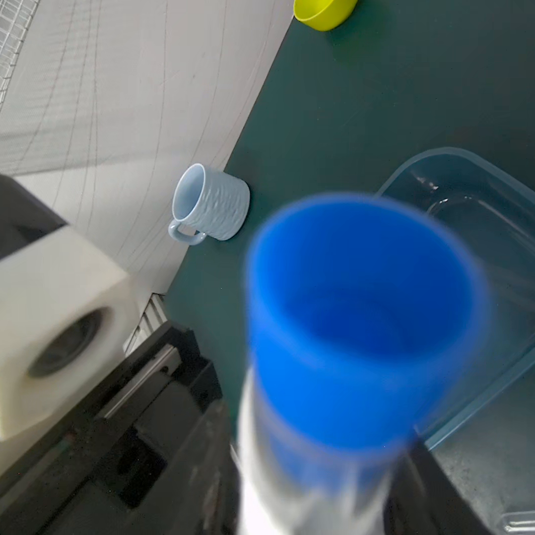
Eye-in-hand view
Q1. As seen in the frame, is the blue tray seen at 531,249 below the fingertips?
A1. No

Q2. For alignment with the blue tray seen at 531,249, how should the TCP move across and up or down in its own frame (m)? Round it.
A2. Right 0.19 metres / down 0.05 metres

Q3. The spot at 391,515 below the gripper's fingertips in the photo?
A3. Yes

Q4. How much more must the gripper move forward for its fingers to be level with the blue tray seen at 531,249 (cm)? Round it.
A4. 17 centimetres

